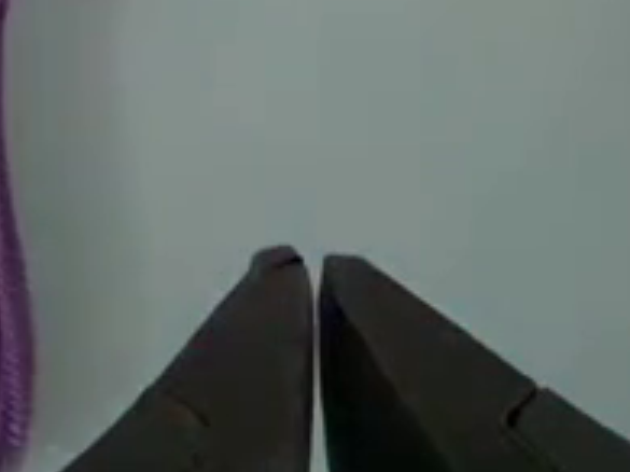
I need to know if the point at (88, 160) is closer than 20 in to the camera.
yes
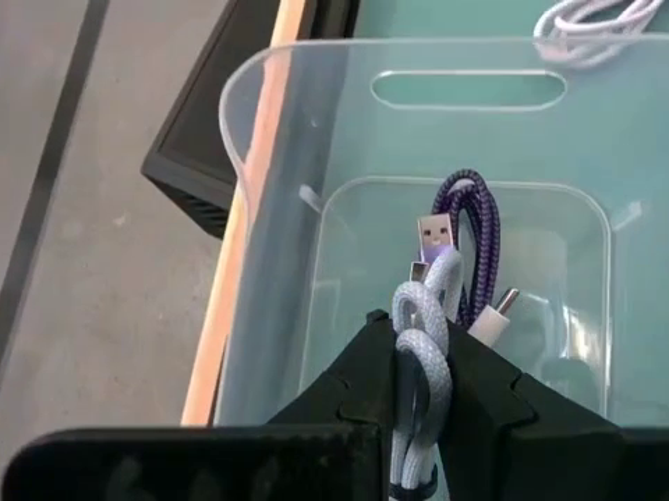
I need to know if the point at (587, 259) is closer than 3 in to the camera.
no
